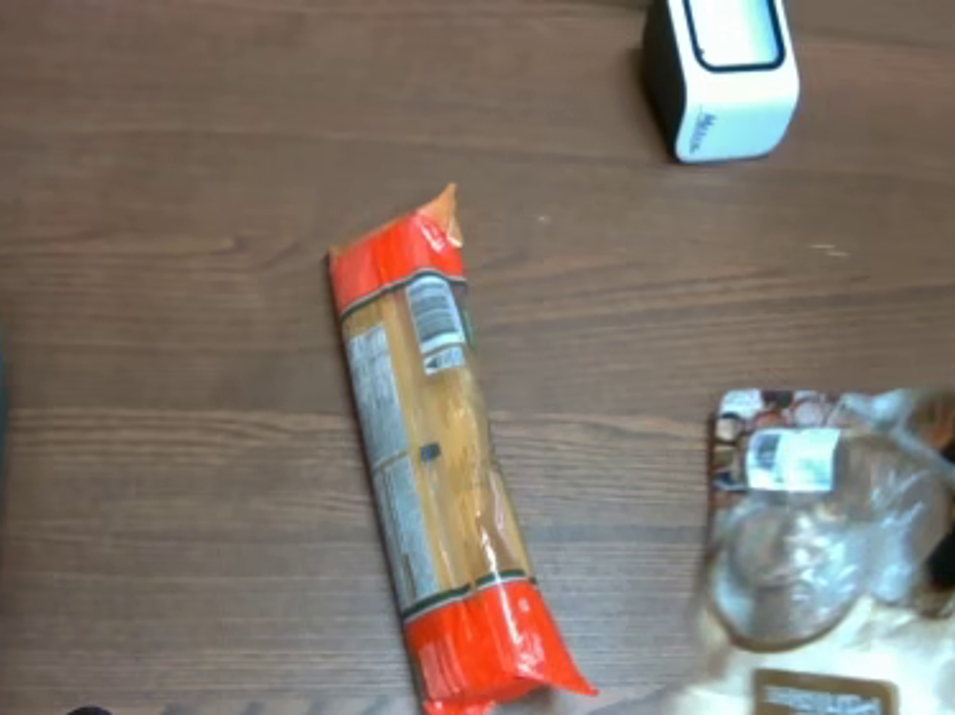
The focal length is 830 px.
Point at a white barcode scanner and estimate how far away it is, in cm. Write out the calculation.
Position in the image: (716, 47)
Endpoints: (647, 81), (797, 81)
Size in pixels = 797 − 647 = 150 px
Real size ≈ 10.7 cm
Distance = focal length × real size / size in pixels = 830 × 10.7 / 150 = 59.2 cm
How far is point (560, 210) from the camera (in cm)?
57.0
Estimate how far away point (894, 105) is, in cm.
68.0
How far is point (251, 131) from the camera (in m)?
0.550
